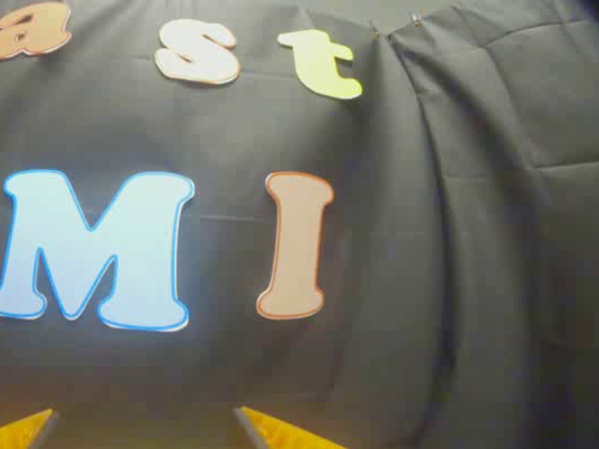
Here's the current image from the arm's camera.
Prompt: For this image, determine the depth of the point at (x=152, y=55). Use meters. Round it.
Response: ~0.72 m.

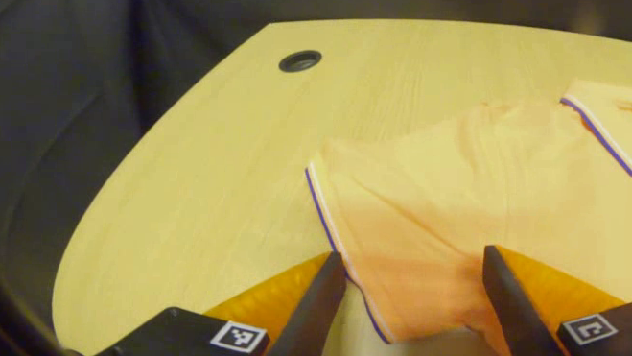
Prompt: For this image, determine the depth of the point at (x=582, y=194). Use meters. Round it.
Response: ~0.15 m.

